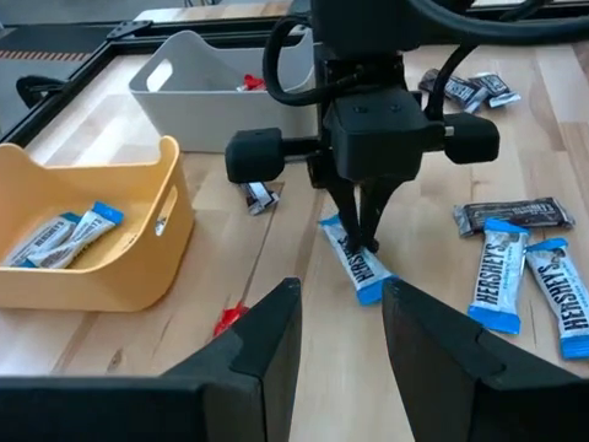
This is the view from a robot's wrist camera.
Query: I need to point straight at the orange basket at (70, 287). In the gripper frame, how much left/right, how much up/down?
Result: 175 millimeters left, then 80 millimeters down.
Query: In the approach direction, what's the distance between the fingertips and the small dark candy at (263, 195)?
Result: 262 millimeters forward.
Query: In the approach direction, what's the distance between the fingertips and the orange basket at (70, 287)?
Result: 146 millimeters forward.
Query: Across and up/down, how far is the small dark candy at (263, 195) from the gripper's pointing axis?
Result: 52 millimeters left, then 46 millimeters down.
